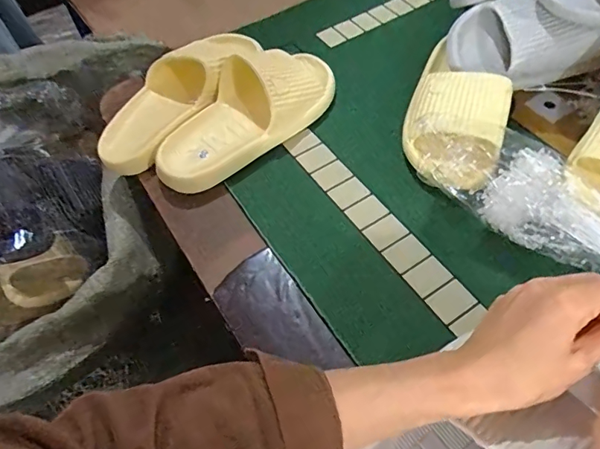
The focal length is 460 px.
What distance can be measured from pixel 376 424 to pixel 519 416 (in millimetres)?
99

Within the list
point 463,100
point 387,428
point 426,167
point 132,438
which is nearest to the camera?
point 132,438

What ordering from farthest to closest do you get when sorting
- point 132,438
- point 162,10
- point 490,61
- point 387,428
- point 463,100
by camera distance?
point 162,10
point 490,61
point 463,100
point 387,428
point 132,438

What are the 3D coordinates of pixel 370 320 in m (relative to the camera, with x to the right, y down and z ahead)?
(0.063, 0.085, 0.410)

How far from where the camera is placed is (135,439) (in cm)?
26.2

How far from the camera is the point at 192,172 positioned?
50.2cm

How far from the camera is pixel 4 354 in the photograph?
1.546 feet

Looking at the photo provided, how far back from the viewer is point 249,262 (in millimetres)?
457

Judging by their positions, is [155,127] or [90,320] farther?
[155,127]

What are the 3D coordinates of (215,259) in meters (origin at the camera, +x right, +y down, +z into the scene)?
(-0.085, 0.035, 0.463)

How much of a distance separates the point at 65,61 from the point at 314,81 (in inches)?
14.73

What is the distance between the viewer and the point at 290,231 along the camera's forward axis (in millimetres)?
465

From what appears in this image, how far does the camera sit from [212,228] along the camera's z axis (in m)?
0.49

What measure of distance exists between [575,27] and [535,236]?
246mm

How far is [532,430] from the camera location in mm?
295

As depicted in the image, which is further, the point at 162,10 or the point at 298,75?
the point at 162,10

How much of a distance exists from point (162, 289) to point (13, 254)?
17.8 centimetres

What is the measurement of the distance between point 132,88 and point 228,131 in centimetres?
16.3

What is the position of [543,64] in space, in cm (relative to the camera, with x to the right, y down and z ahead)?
(26.8, -17.6, 50.1)

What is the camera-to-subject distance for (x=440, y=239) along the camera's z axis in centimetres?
44.7

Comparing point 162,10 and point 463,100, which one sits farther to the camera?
point 162,10

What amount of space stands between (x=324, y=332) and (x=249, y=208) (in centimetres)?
15.4

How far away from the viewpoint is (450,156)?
441mm
